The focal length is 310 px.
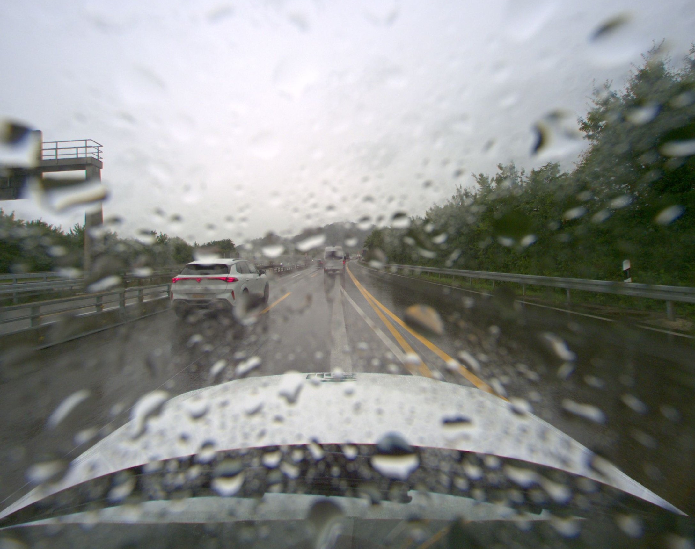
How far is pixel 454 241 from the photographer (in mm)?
27085

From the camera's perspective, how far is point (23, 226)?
34968mm

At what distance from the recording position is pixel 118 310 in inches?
266

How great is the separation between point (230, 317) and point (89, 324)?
2.94 m

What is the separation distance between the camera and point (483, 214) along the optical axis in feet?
73.6

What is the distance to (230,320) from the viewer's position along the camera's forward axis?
7.16 metres

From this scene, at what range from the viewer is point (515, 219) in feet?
59.6

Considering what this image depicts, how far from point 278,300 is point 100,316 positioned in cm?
543

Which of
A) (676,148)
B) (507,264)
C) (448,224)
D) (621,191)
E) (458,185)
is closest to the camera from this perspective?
(676,148)

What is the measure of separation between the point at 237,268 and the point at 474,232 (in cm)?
1950

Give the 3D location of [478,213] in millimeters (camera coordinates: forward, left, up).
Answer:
(22707, -9364, 4376)

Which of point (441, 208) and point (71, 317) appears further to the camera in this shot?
point (441, 208)

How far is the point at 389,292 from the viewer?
122 feet

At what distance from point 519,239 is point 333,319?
13.9m

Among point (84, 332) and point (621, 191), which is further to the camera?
point (621, 191)

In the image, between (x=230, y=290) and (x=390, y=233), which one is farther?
(x=390, y=233)

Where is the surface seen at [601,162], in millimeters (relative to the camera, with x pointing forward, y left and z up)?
(13495, -10622, 4658)

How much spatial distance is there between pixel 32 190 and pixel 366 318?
23.1 metres

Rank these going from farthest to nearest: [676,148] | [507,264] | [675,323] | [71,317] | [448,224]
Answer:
1. [448,224]
2. [507,264]
3. [676,148]
4. [675,323]
5. [71,317]

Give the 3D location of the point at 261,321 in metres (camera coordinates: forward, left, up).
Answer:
(7.40, 2.09, -1.10)

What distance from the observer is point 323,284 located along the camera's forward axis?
27.6 m

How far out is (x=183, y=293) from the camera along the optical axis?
22.7 ft

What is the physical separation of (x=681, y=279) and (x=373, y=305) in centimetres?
937
